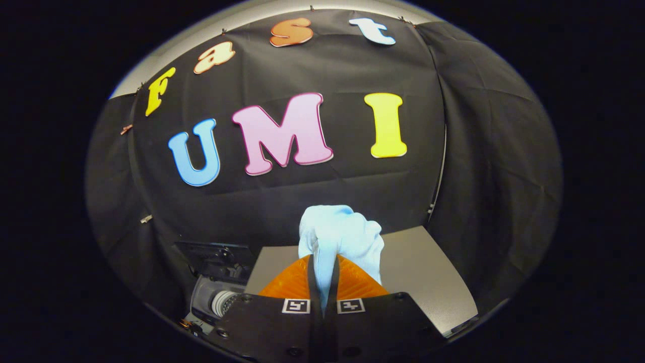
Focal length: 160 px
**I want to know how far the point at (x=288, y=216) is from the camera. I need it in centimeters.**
Close to 66.4 centimeters.

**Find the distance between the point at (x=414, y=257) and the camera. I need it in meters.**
It's roughly 0.238 meters from the lens.

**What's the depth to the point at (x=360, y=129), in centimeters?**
Looks like 55.3 centimeters.

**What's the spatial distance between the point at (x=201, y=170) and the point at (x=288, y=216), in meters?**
About 0.455 meters.

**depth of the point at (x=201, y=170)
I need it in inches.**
22.0 inches.

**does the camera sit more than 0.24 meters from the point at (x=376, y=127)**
Yes

